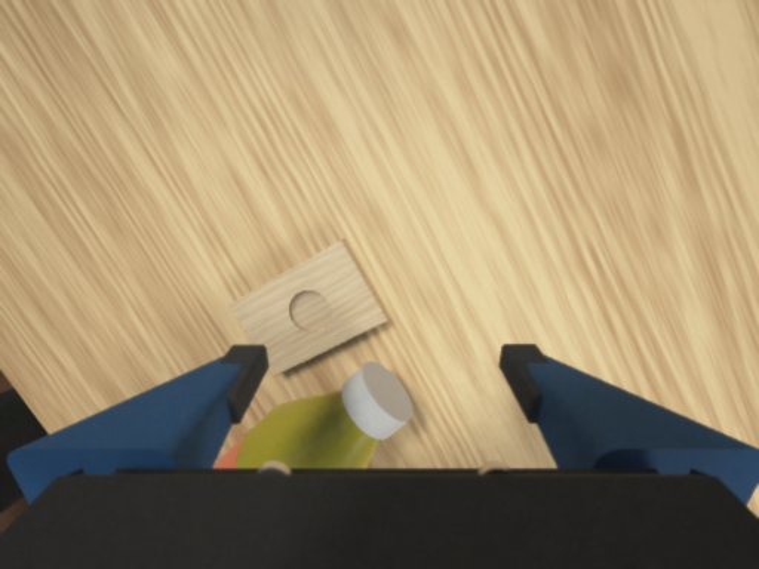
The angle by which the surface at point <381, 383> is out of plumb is 0°.
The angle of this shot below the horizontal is 74°.
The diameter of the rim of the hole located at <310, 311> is 2.2 cm.
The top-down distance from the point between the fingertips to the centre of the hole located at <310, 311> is 4.5 cm.
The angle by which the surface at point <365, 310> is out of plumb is 90°.
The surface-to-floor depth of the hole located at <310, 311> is 0.3 cm.
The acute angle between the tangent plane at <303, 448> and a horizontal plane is 37°.
